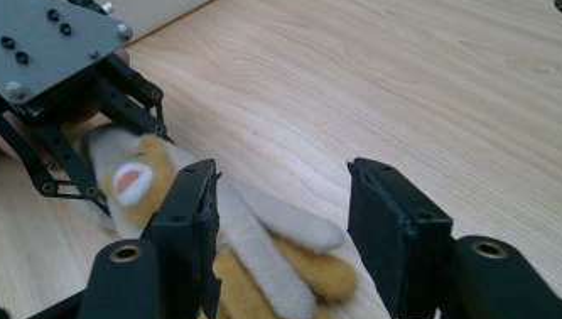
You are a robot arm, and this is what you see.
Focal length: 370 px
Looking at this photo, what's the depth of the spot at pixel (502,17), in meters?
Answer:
0.328 m.
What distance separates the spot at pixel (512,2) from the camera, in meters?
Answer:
Roughly 0.339 m.
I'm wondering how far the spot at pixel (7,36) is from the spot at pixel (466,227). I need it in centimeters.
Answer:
I'd say 24.5 cm.
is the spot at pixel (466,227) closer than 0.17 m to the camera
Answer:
no
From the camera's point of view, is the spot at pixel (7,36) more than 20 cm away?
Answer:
no
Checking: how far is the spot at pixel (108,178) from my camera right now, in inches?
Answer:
Estimated at 7.6 in.
